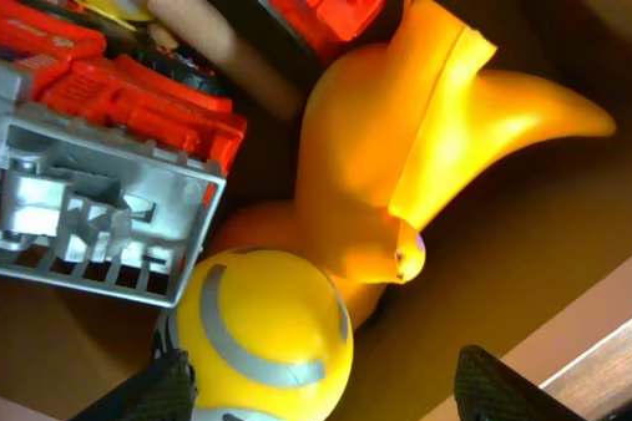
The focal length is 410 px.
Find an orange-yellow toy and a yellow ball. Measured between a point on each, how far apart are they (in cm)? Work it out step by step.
Orange-yellow toy: at (416, 117), depth ≈ 11.2 cm
Yellow ball: at (258, 323), depth ≈ 10.9 cm
Offset in the image plane ≈ 7.1 cm
Depth offset = 11.2 - 10.9 = 0.3 cm
Total distance = √(offset in the image plane² + depth offset²) = √(7.1² + 0.3²) = 7.1 cm
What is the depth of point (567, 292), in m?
0.11
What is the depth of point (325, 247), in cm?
12.8
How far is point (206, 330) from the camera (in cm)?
10.9
